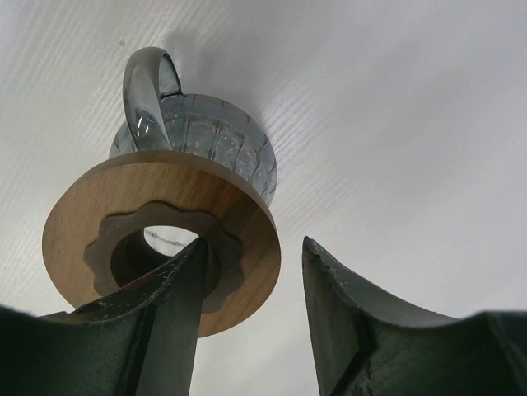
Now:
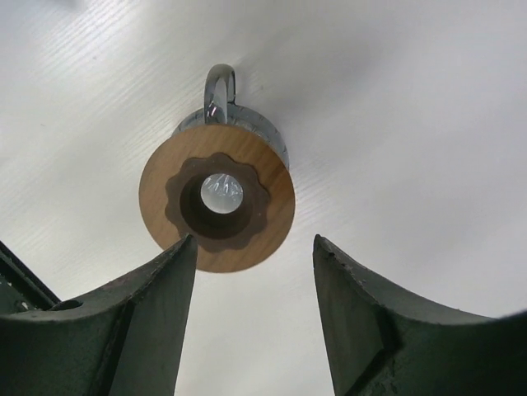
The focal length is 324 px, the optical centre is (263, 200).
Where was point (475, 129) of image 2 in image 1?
[446, 17]
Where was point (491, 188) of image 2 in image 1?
[478, 95]
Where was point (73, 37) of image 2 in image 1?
out of view
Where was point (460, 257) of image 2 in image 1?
[450, 189]
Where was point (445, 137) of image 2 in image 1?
[405, 41]
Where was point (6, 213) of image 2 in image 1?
out of view
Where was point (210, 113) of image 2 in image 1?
moved
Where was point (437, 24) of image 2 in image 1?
out of view
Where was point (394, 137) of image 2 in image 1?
[331, 60]
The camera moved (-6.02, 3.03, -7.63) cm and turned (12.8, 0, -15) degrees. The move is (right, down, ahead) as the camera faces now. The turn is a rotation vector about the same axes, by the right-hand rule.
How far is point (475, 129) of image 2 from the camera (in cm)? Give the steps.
Same point in image 1: (446, 17)
Lens distortion: small
Corrected for the turn = (446, 17) rotated by (-12.8, 0, 15) degrees = (461, 150)
Disparity in y = 150 - 129 = 21 px
Pixels from centre = 150 - 200 = -50 px
Depth = (focal length * move down - pixels from centre * move ahead) / disparity = (324 * 3.03 - (-50) * (-7.63)) / 21 = (981.72 - 381.5) / 21 = 600.22 / 21 = 28.6 cm
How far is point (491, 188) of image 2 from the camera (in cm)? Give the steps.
Same point in image 1: (478, 95)
Lens distortion: small
Corrected for the turn = (478, 95) rotated by (-12.8, 0, 15) degrees = (482, 227)
Disparity in y = 227 - 188 = 39 px
Pixels from centre = 227 - 200 = 27 px
Depth = (focal length * move down - pixels from centre * move ahead) / disparity = (324 * 3.03 - 27 * (-7.63)) / 39 = (981.72 - (-206.01)) / 39 = 1187.73 / 39 = 30.5 cm
